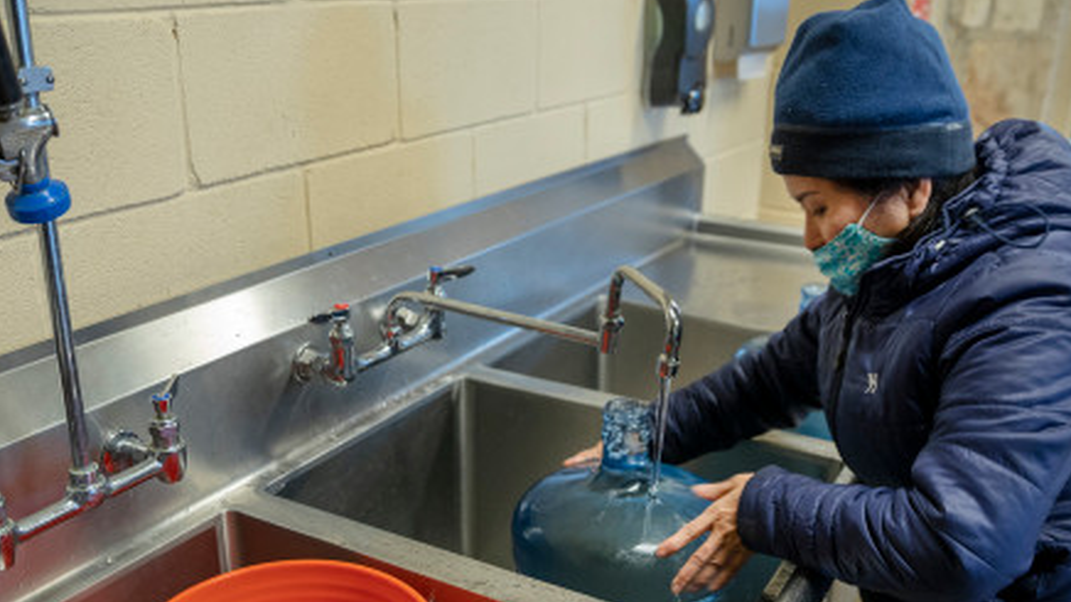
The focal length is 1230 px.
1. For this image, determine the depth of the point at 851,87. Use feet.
4.5
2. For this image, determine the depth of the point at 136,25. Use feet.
4.9
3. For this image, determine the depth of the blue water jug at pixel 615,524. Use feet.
5.1
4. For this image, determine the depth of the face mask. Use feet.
4.8
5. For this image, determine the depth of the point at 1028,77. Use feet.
12.1
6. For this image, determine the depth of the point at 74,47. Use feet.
4.7
